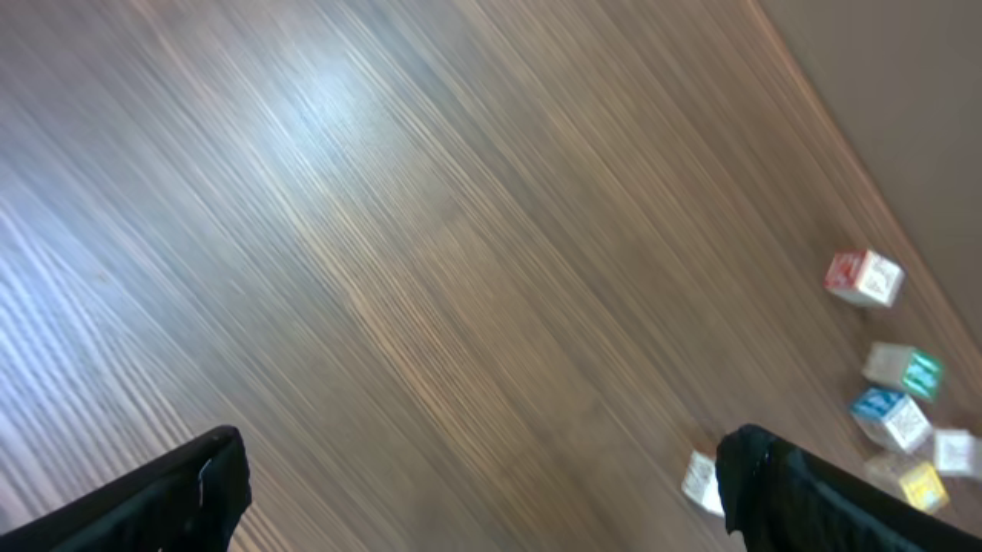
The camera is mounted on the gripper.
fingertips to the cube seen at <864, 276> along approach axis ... 24.8 cm
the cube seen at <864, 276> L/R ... right
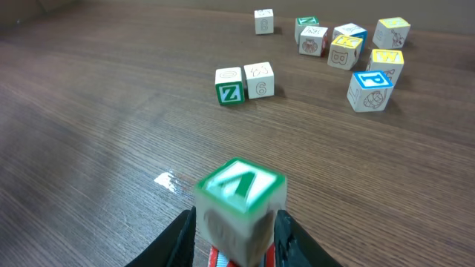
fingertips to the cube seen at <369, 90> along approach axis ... 15.5 cm
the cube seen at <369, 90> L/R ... right
